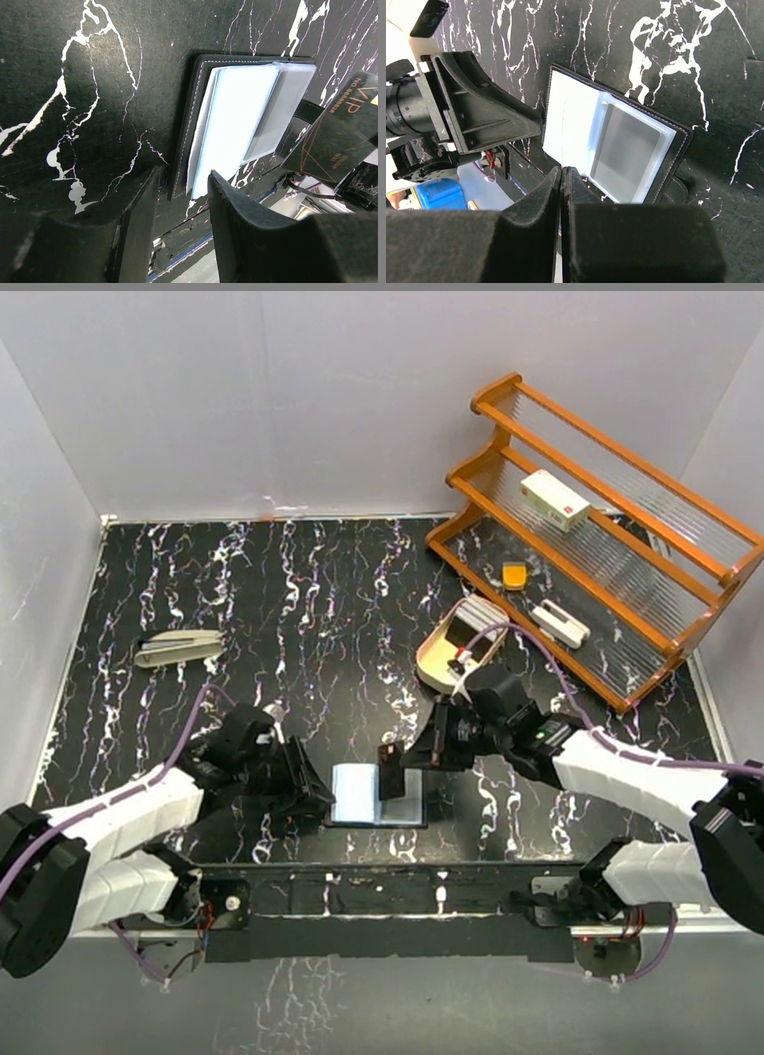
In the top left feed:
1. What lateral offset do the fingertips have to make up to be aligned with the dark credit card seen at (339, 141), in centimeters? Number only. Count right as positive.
11.4
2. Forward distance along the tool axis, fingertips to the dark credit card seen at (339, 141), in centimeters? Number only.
2.7
